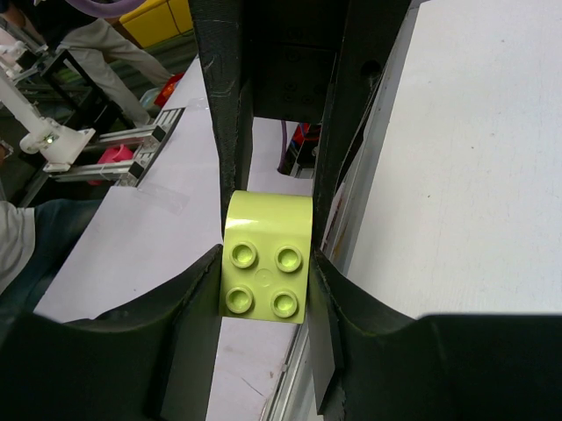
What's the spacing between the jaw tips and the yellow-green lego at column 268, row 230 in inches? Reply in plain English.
Something like 1.1 in.
